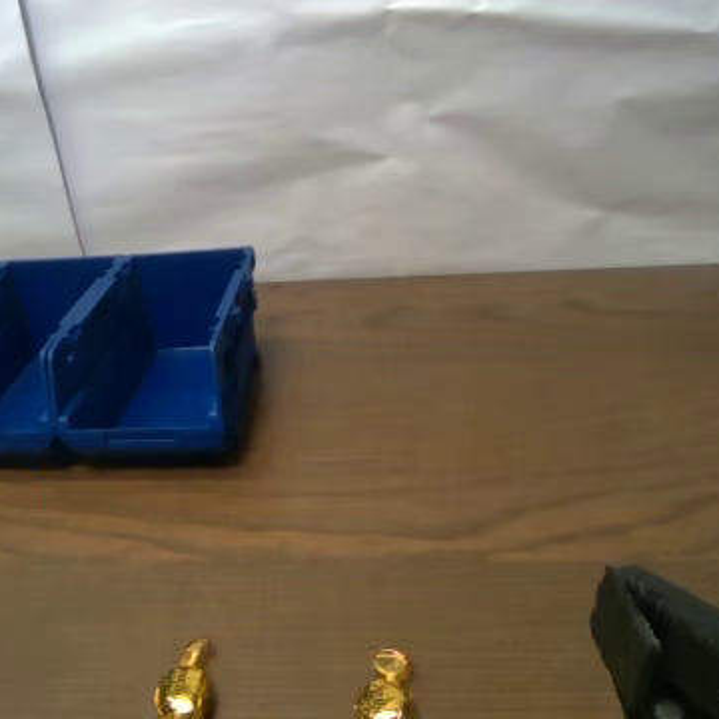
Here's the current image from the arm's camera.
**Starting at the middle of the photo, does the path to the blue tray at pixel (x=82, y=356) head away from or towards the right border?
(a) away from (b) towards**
a

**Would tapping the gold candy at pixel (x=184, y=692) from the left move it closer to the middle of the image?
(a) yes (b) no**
a

